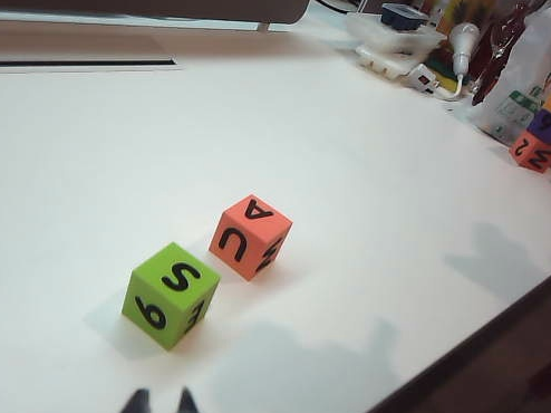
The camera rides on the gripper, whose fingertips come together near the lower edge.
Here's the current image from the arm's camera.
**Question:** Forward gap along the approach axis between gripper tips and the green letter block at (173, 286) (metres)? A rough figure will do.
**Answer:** 0.23 metres forward.

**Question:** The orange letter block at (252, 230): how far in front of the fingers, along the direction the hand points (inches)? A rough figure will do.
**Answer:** 13 inches more.

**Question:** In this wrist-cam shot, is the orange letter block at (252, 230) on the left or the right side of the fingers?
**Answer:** From what I can see, right.

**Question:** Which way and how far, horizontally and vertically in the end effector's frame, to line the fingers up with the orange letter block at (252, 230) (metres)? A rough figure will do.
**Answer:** Move 0.04 metres right and 0.16 metres down.

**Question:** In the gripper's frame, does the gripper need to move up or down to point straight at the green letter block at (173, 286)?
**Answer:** Move down.

